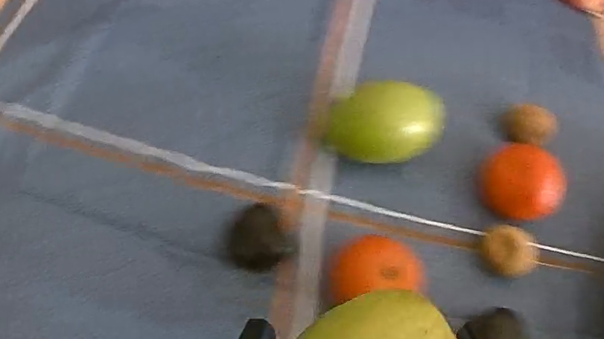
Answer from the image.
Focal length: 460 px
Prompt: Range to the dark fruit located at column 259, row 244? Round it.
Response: 18 cm

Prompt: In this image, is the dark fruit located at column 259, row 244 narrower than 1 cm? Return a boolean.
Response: false

